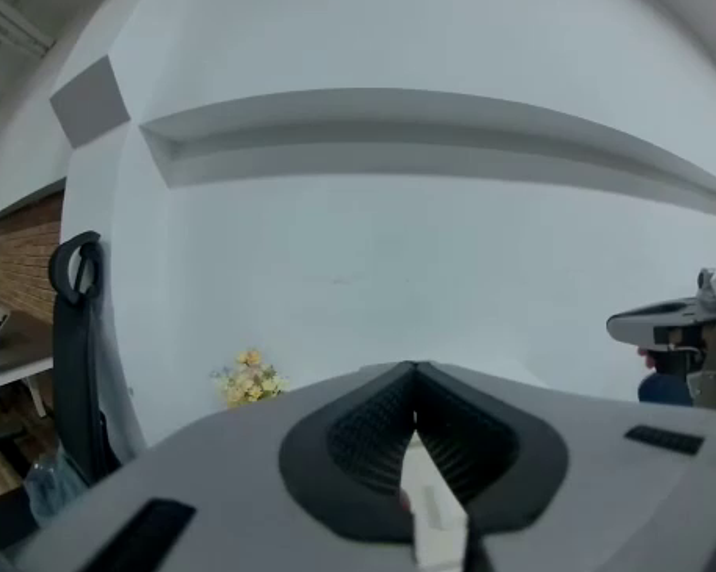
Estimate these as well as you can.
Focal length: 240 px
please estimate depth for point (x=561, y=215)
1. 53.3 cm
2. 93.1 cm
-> 1. 53.3 cm
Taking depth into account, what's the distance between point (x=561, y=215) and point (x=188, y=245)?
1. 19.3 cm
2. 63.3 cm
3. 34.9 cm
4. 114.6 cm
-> 4. 114.6 cm
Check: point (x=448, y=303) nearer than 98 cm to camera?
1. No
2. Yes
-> 2. Yes
